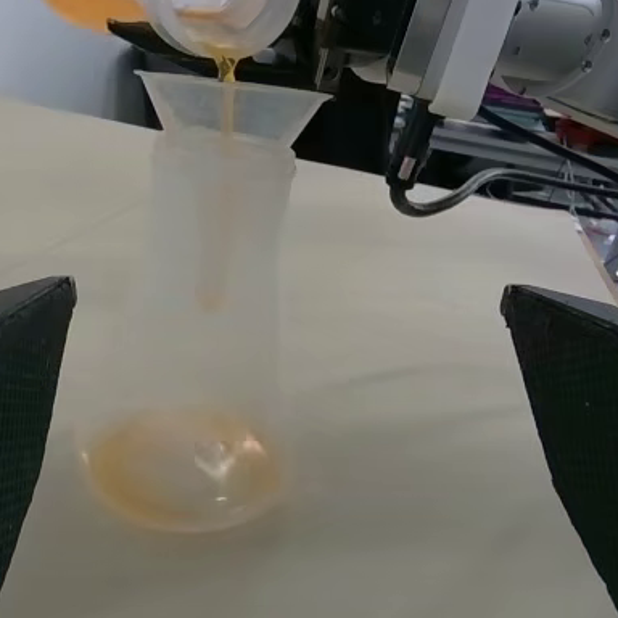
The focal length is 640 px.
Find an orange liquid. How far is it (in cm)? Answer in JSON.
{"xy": [176, 470], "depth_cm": 25.6}
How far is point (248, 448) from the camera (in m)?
0.27
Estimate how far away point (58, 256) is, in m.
0.43
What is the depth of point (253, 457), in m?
0.27
